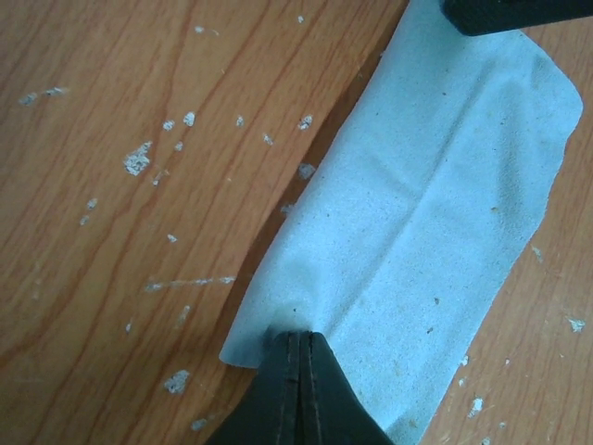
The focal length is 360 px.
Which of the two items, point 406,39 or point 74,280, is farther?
point 406,39

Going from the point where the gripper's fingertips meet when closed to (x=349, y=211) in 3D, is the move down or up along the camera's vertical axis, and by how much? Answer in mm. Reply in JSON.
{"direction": "up", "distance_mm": 38}

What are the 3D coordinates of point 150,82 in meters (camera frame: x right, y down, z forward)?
(-0.036, -0.036, 0.091)

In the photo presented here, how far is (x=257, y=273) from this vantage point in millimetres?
95

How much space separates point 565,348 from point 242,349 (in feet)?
0.369

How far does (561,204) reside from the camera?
0.413ft

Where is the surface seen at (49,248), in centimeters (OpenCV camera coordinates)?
(-5.7, 0.6, 8.4)

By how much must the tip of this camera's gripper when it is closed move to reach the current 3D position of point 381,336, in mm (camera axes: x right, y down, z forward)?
(24, -3, 9)

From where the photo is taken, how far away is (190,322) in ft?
0.301

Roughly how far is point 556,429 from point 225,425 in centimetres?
12.7

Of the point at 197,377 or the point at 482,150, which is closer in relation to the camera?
the point at 197,377

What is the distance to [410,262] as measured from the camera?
0.107m

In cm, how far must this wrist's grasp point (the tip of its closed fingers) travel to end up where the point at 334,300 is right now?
1.8

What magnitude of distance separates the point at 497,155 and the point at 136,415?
0.129m

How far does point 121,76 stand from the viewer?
3.53 inches

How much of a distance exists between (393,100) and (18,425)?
0.414 ft

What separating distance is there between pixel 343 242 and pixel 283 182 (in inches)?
0.93

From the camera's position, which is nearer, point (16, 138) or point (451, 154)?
point (16, 138)

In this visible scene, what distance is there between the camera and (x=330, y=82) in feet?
0.343

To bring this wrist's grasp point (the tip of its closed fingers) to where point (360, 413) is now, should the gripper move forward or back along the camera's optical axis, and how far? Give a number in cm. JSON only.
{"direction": "back", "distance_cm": 3.9}

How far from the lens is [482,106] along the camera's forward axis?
4.59 inches

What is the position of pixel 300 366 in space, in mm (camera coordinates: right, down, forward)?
(2, 31, 80)

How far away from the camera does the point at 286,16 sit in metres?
0.102

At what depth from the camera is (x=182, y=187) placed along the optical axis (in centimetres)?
9.3

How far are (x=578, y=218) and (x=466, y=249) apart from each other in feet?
0.166
